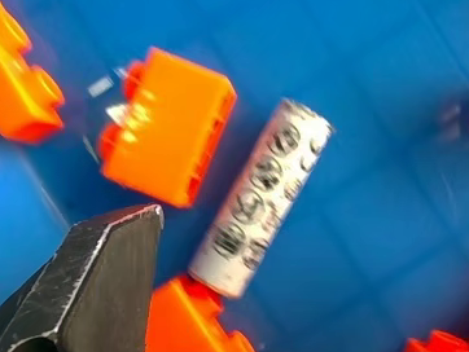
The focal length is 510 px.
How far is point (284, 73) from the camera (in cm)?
14.6
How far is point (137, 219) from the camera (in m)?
0.097
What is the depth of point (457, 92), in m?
0.146
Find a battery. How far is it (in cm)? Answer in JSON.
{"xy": [263, 197], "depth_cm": 13.0}
